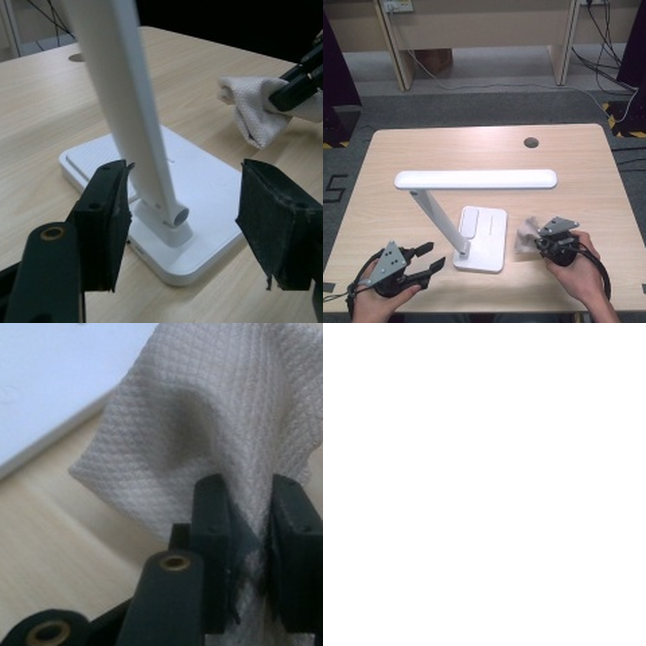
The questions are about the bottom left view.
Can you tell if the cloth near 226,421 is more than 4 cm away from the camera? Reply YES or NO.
YES
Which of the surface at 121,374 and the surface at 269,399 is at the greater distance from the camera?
the surface at 121,374
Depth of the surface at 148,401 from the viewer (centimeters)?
9.7 cm
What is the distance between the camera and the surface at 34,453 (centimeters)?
16.4 cm
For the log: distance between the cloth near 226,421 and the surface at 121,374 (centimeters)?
9.7 cm
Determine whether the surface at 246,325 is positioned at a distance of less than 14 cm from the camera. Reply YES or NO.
YES
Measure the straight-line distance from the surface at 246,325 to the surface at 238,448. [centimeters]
3.2 cm
